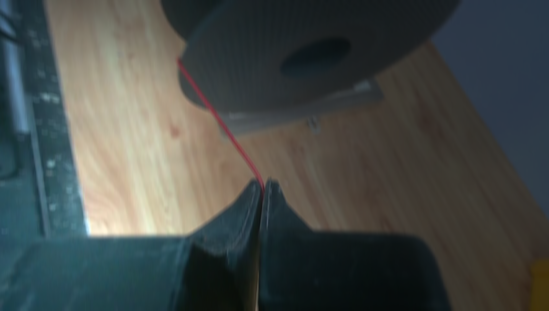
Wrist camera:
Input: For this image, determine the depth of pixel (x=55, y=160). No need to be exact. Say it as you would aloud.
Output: three hundred twenty-three millimetres
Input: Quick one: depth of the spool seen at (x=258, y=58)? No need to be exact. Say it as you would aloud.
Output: one hundred eighty-one millimetres
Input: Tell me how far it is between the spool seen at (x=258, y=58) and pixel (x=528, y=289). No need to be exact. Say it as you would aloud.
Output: five hundred fifty-seven millimetres
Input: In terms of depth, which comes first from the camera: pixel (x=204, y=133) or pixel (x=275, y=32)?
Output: pixel (x=275, y=32)
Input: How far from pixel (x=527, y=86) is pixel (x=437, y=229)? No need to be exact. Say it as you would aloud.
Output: three hundred sixteen millimetres
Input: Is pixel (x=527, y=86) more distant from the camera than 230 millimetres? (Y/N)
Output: Y
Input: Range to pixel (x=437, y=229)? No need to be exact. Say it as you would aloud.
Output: four hundred twenty-eight millimetres
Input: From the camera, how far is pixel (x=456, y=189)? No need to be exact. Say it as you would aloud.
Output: four hundred seventy-two millimetres
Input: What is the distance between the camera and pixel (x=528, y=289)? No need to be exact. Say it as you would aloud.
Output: four hundred thirty-four millimetres
